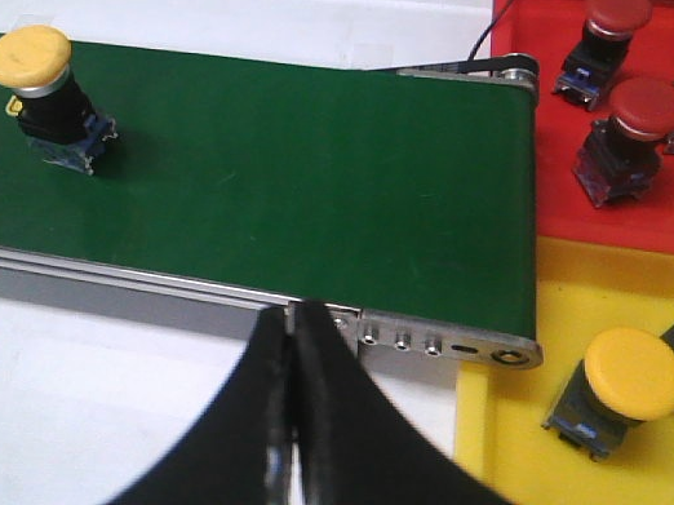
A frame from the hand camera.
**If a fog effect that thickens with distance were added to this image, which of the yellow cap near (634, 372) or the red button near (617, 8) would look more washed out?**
the red button

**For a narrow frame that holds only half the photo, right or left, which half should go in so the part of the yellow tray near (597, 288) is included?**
right

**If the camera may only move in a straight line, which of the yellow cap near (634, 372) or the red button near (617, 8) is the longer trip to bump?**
the red button

